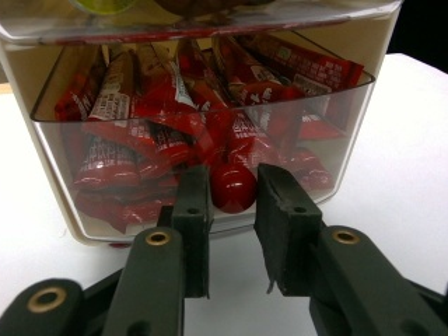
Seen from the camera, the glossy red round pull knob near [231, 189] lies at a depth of 8.8 cm.
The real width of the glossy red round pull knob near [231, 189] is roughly 1.3 cm.
